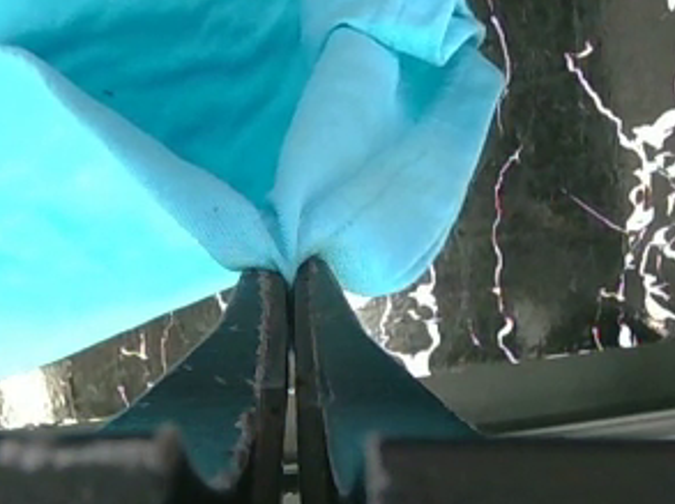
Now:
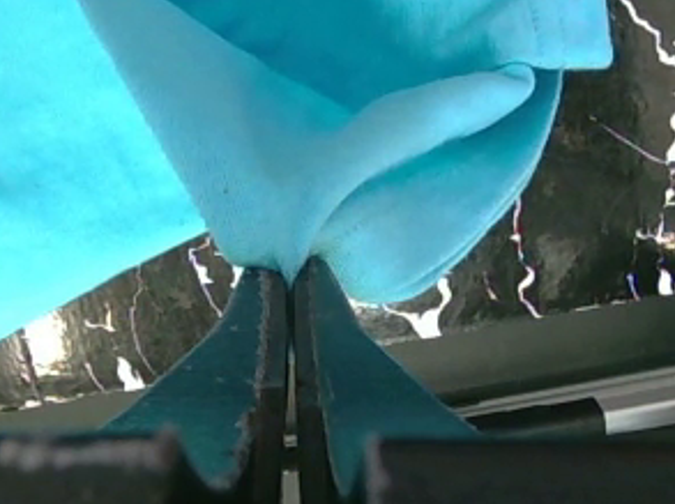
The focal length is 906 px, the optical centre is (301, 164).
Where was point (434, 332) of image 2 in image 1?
[424, 372]
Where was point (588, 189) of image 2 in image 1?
[559, 252]
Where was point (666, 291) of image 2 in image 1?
[626, 343]
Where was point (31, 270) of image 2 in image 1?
[83, 298]
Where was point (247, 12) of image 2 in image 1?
[279, 89]
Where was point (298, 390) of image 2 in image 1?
on the gripper
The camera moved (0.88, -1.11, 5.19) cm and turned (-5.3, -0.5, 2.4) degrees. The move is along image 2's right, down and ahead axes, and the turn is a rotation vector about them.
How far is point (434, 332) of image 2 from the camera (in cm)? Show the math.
In image 1: (424, 372)
Lens distortion: small
Corrected for the turn = (424, 372) rotated by (5.3, 0.5, -2.4) degrees = (437, 280)
Parallax in y = 280 - 332 = -52 px
Pixels from centre = 280 - 164 = 116 px
Depth = (focal length * move down - pixels from centre * move ahead) / parallax = (906 * (-1.11) - 116 * 5.19) / (-52) = (-1005.66 - 602.04) / (-52) = -1607.7 / (-52) = 30.9 cm
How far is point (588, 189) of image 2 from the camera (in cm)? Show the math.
In image 1: (559, 252)
Lens distortion: small
Corrected for the turn = (559, 252) rotated by (5.3, 0.5, -2.4) degrees = (568, 157)
Parallax in y = 157 - 189 = -32 px
Pixels from centre = 157 - 164 = -7 px
Depth = (focal length * move down - pixels from centre * move ahead) / parallax = (906 * (-1.11) - (-7) * 5.19) / (-32) = (-1005.66 - (-36.33)) / (-32) = -969.33 / (-32) = 30.3 cm
